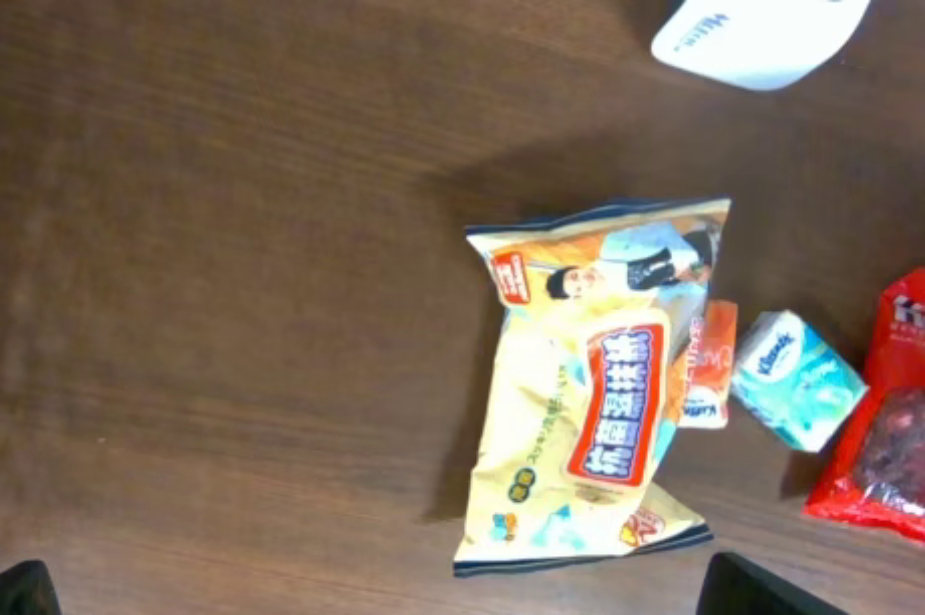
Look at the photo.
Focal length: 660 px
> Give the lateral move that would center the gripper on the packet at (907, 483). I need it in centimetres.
right 31 centimetres
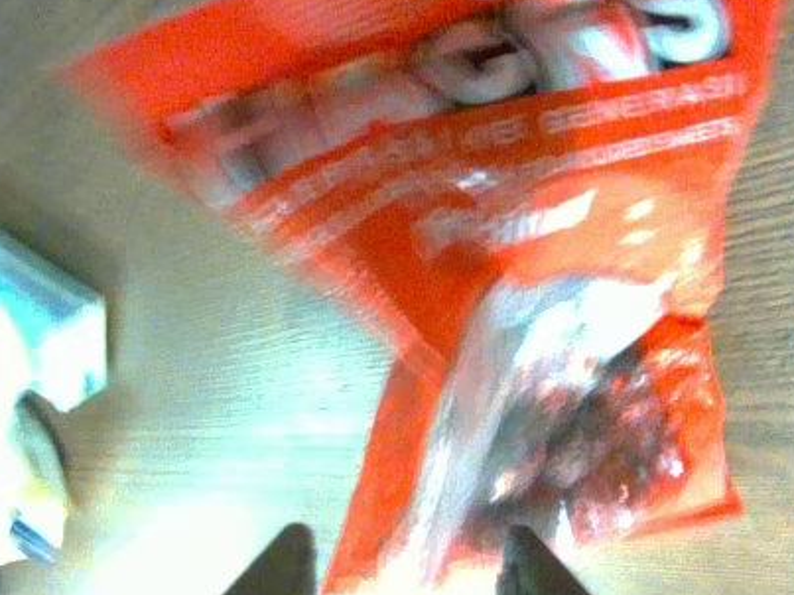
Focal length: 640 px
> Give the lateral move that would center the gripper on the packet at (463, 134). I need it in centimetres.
right 1 centimetre
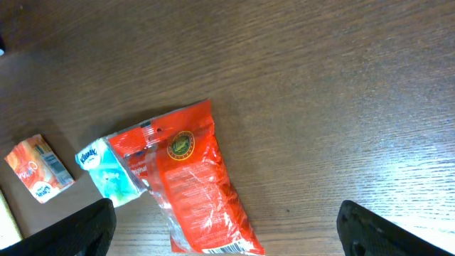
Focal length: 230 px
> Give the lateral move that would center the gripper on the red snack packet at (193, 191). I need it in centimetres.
left 3 centimetres
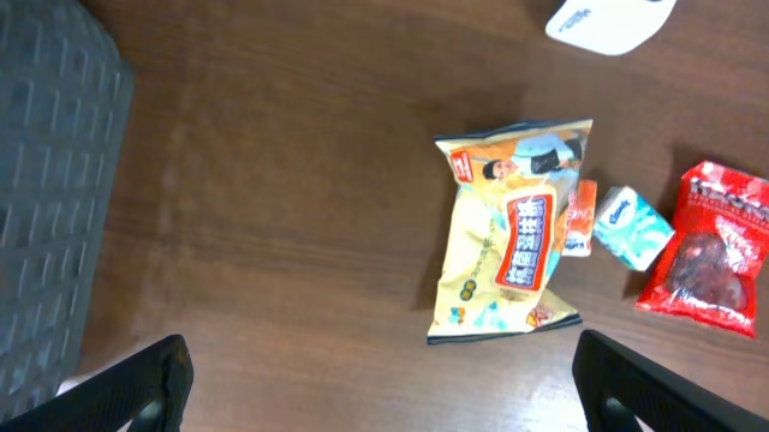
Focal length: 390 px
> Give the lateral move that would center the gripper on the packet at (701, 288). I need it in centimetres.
right 31 centimetres
